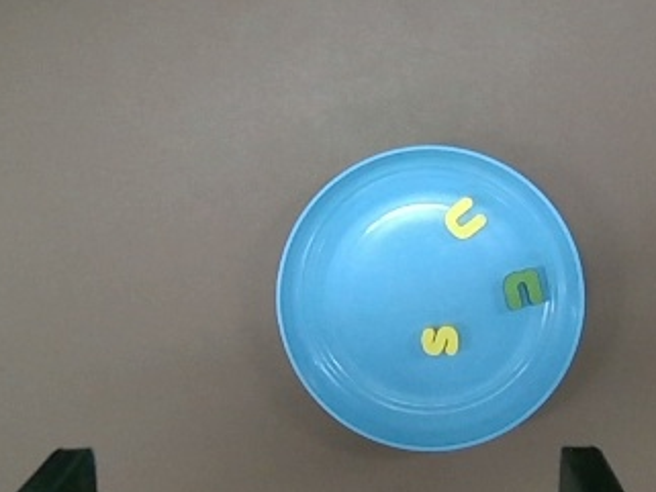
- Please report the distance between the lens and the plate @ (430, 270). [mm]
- 530 mm
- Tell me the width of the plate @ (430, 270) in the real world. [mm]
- 197 mm
